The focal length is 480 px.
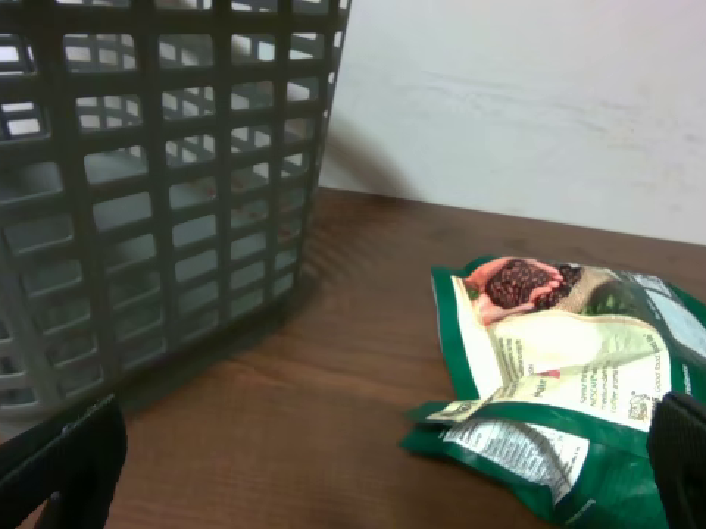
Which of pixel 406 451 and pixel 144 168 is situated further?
pixel 406 451

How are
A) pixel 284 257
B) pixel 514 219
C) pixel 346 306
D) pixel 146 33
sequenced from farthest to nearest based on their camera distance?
pixel 514 219 → pixel 346 306 → pixel 284 257 → pixel 146 33

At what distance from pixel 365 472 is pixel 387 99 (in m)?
0.43

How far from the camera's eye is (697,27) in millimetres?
463

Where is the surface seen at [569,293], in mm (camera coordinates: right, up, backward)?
(143, -19, -303)

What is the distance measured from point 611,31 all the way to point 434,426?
465 millimetres

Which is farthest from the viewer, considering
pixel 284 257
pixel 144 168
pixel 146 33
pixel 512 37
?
pixel 512 37

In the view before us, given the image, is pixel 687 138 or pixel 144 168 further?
pixel 687 138

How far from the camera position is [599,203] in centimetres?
57.4

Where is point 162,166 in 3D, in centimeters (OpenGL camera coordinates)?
(-8.7, 4.5, -22.6)

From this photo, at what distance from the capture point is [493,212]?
0.61m

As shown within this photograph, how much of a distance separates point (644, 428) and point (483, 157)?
1.389ft

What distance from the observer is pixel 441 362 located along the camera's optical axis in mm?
359

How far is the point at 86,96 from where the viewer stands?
18.6cm

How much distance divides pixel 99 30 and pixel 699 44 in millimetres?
562

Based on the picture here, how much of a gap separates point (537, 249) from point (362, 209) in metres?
0.21

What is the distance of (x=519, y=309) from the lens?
319 millimetres

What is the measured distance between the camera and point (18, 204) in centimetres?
18.9

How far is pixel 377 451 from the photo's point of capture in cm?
28.7

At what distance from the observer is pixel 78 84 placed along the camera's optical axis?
0.18 meters

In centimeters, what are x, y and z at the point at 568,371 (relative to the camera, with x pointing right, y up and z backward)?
(11.3, -5.6, -24.2)

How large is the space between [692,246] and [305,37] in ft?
1.83
